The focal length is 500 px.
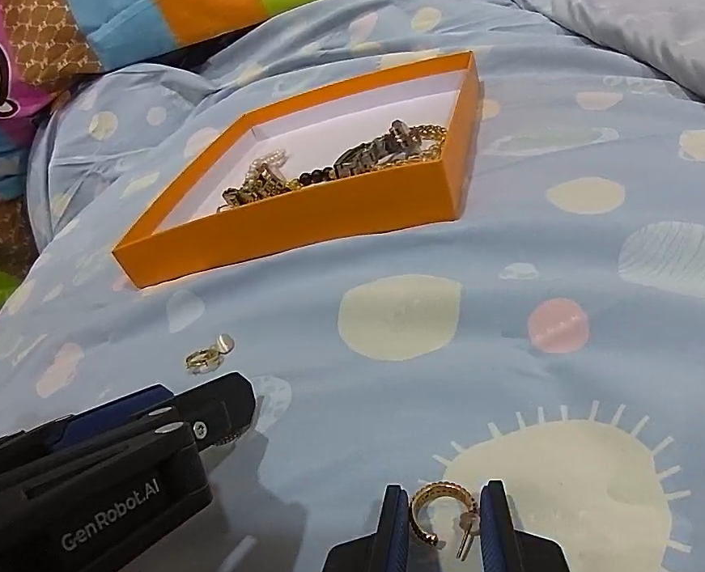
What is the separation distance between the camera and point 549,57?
1.157ft

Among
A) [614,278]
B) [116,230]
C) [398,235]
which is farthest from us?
[116,230]

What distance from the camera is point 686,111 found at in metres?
0.234

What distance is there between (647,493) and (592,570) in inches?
0.95

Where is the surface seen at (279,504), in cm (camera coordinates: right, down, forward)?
(-2.4, 6.4, 14.0)

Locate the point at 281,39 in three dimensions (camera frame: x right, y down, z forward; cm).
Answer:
(-10.4, -32.6, 60.2)

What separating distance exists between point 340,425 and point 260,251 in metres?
0.128

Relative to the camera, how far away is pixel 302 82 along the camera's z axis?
49.5cm

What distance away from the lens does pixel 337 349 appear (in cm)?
18.1

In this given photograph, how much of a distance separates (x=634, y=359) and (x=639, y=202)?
0.293 ft

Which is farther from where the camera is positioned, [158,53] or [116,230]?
[158,53]

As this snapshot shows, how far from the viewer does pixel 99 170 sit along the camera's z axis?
660 mm

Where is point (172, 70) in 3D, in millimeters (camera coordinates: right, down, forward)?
(-266, -314, 642)

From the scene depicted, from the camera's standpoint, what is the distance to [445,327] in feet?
0.549

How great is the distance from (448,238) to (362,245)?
4.0 cm

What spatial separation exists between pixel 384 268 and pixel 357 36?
435 millimetres

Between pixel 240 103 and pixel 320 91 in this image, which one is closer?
pixel 320 91

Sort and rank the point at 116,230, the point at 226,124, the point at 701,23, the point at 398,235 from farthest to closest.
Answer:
the point at 226,124
the point at 116,230
the point at 701,23
the point at 398,235

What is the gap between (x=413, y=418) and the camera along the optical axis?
0.475 ft

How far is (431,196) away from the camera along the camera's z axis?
214 millimetres

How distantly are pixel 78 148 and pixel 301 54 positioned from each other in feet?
1.202

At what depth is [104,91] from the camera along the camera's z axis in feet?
2.156
